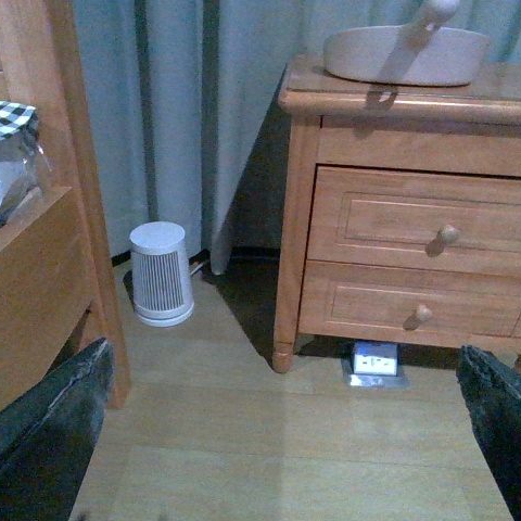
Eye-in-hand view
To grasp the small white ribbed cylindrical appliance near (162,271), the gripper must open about 12.0 cm.
